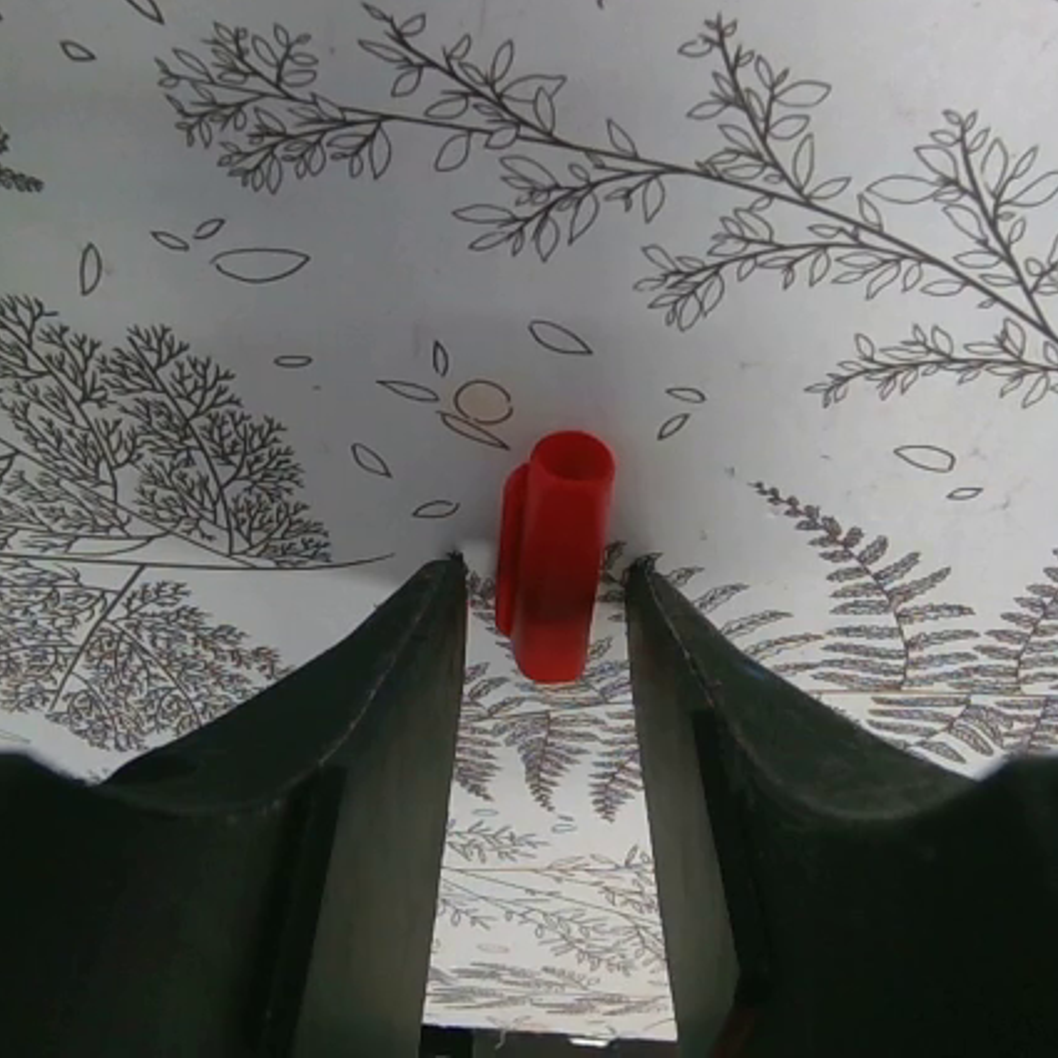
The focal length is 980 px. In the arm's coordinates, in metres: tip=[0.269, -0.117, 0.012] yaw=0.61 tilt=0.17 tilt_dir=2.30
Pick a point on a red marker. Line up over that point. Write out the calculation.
Red marker: pixel (561, 491)
Spot straight below the gripper: (546, 587)
Error right in the picture ~ 0.002 m
Error up in the picture ~ 0.027 m
Picture right, in the arm's axes = (cos(yaw), sin(yaw)) = (cos(0.61), sin(0.61)) = (0.820, 0.573)
Picture up, in the arm's axes = (-sin(yaw), cos(yaw)) = (-0.573, 0.820)
Move = error right * picture right + error up * picture up = 0.002 * (0.820, 0.573) + 0.027 * (-0.573, 0.820) = (-0.014, 0.023) m
Goal = tip + move = (0.269, -0.117) + (-0.014, 0.023) = (0.255, -0.094) m
Length of the move = sqrt((-0.014)**2 + 0.023**2) = 0.027 m
Lined up before moving (within 0.02 m)? 0.027 >= 0.02, so no
